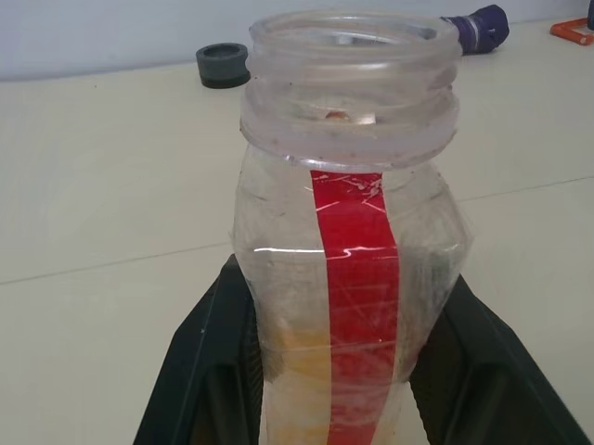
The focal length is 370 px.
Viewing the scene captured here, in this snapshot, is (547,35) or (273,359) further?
(547,35)

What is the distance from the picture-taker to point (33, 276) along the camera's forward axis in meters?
0.22

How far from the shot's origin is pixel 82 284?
21.3 cm

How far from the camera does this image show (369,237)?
0.06 meters

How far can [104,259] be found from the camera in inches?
8.92

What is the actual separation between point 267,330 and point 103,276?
0.19m

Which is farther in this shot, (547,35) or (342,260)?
(547,35)

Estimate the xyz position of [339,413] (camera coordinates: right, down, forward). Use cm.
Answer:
(0.8, 3.7, 7.1)

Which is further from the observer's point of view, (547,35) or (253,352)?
(547,35)

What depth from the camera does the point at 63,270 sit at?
0.22 m

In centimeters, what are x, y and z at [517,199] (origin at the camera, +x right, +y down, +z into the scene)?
(15.2, -1.8, 25.0)

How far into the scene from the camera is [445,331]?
2.41 inches

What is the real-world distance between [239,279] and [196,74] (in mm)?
447

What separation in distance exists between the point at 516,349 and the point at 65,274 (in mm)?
237

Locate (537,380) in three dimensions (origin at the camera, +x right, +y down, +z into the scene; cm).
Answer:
(4.0, 2.6, 6.0)

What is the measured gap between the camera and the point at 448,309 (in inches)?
2.50

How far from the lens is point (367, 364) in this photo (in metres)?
0.06

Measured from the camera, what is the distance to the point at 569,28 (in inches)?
19.79
